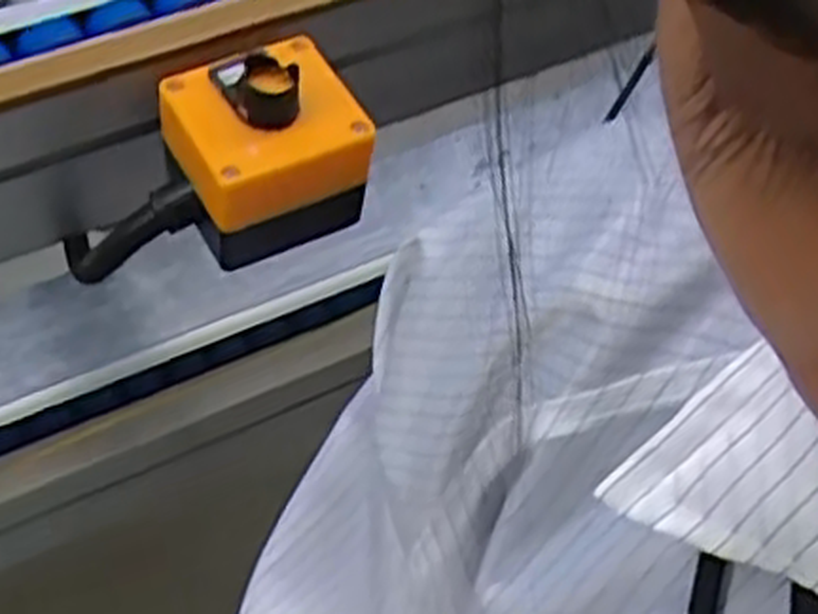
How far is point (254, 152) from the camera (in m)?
0.473
